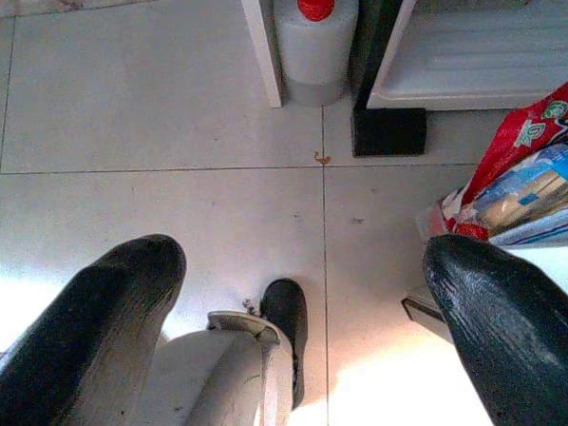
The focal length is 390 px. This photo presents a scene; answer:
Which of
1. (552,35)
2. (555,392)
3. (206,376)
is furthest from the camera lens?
(552,35)

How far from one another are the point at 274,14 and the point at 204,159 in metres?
0.275

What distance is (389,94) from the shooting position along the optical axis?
58.3cm

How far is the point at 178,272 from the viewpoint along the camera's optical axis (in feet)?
0.326

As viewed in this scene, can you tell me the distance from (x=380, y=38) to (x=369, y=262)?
334 mm

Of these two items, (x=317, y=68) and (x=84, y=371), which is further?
(x=317, y=68)

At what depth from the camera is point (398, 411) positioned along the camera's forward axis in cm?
59.7

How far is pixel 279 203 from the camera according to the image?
2.115 feet

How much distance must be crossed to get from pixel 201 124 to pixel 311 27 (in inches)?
11.46

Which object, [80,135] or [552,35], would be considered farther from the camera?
[80,135]

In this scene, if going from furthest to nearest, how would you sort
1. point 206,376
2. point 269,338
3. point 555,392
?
point 269,338
point 206,376
point 555,392

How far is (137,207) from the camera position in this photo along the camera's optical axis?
26.72 inches

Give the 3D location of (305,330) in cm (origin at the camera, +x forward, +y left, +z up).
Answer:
(59.5, -3.3, -18.0)

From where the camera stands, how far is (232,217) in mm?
653

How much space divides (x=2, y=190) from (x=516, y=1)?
917mm

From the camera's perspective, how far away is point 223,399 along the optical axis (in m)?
0.179

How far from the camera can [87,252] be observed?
68.6cm

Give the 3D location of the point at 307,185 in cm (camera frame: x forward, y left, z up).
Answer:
(64.4, -3.9, 4.5)

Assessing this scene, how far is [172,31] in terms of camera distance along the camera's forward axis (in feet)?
2.348

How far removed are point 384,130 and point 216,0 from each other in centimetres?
39.8

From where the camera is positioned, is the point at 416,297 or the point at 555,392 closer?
the point at 555,392

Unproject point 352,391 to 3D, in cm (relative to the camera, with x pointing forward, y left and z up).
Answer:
(60.8, -10.8, -28.0)

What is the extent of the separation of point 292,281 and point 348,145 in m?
0.245
